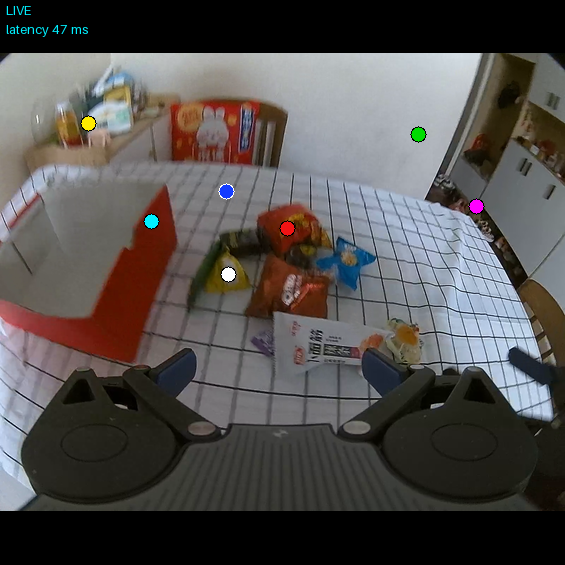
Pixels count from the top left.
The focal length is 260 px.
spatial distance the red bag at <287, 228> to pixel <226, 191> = 8.1 in
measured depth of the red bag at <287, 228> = 13.9 in
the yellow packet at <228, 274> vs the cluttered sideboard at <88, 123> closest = the yellow packet
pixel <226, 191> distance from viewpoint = 19.1 in
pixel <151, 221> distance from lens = 11.1 in
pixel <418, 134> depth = 37.6 in
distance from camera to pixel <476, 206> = 79.7 in
